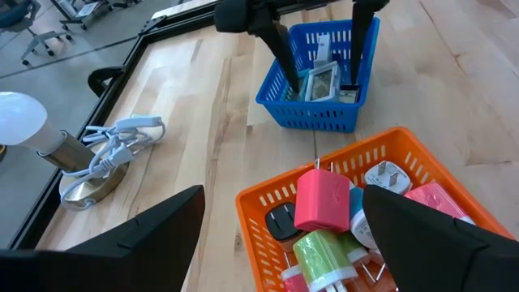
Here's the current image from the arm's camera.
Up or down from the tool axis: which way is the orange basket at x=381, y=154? down
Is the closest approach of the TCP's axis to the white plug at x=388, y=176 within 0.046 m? No
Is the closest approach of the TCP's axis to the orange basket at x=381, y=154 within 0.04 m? No
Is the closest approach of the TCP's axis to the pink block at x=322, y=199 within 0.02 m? No
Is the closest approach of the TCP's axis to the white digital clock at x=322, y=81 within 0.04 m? No
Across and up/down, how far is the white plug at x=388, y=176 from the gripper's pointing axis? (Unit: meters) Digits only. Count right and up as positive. (0.090, -0.036)
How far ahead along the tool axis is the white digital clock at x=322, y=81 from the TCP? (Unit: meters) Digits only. 0.206
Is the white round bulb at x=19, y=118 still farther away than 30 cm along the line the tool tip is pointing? No
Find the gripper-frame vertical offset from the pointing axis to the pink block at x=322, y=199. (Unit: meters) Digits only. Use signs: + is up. -0.039
